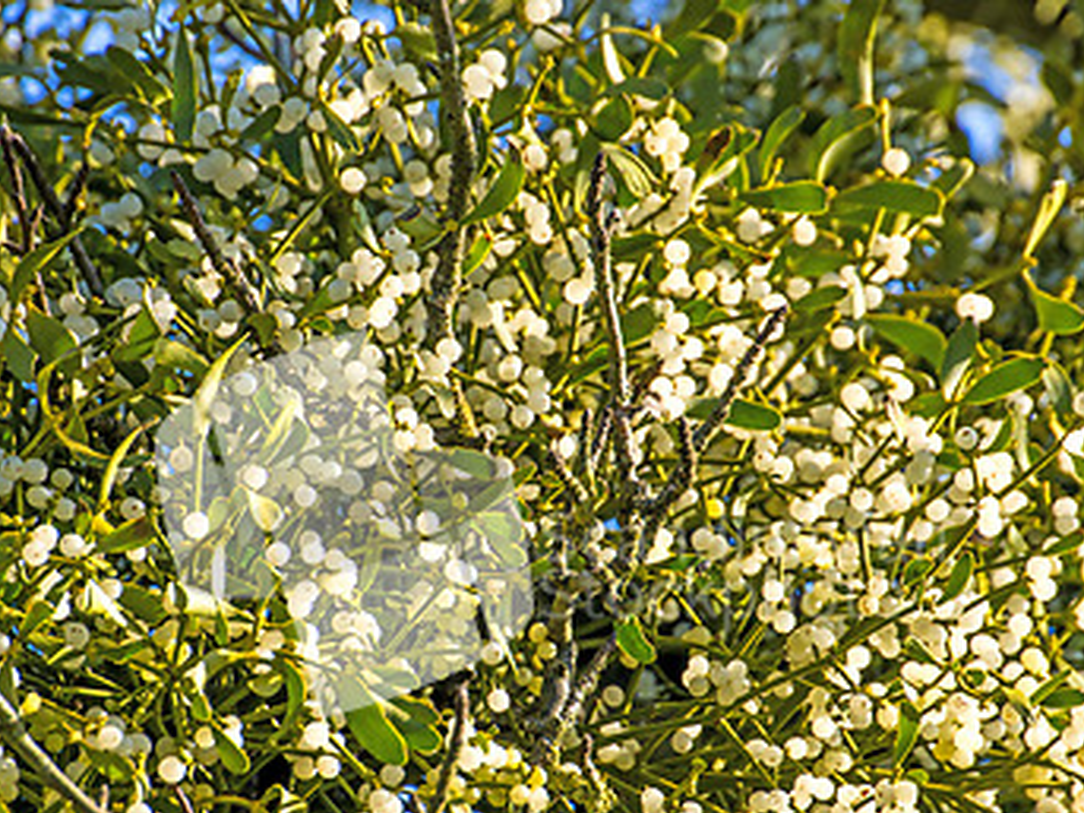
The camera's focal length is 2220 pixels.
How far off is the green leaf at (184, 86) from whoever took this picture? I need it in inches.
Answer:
I'd say 30.5 inches.
